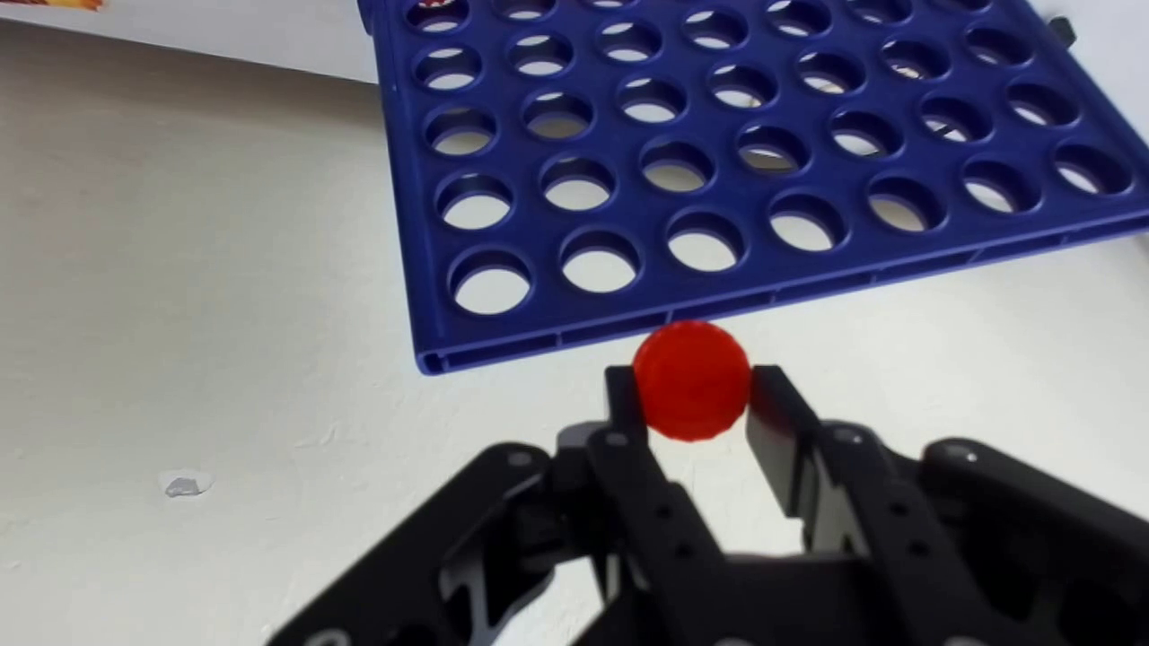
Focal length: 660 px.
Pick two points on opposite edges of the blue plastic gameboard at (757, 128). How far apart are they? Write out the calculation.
Physical size: about 25.7 cm
Opposite edges: (393, 188), (1089, 75)
Size in pixels = sqrt((1089 - 393)^2 + (188 - 75)^2) = 705 px
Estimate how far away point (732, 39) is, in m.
0.263
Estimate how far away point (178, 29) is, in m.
0.330
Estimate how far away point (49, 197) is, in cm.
32.9
